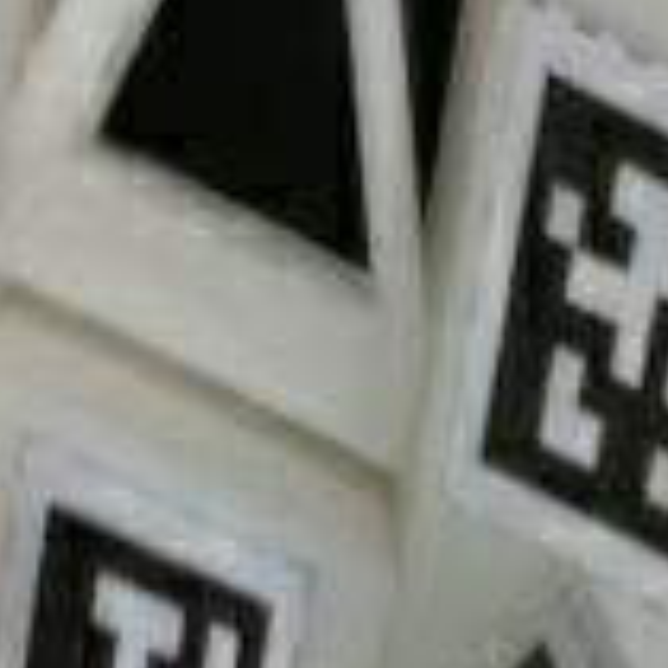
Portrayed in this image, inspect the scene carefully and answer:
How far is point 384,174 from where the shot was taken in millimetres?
91

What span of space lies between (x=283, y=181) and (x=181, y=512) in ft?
0.285

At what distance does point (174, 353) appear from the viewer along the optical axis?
0.308 feet

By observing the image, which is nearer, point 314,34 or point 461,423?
point 461,423

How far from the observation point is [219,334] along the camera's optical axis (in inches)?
3.68

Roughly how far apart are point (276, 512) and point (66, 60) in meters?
0.030

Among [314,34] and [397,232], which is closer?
[397,232]

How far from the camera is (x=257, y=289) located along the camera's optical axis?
93 millimetres

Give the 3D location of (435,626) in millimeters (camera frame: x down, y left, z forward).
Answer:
(15, -9, 88)

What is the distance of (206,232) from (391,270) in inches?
0.67

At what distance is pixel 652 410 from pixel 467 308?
0.017 metres

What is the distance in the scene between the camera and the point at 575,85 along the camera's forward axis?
83mm

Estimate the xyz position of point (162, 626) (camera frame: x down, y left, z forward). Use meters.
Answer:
(0.015, 0.015, 0.089)

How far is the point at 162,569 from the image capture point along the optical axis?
0.089 m

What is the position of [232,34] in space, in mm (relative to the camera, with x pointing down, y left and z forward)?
(-28, 17, 170)

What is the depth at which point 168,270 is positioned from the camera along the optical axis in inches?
3.68

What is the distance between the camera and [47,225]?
93 millimetres

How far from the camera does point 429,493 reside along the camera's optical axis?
87mm

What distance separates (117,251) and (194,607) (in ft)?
0.065

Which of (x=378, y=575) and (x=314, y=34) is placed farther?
(x=314, y=34)
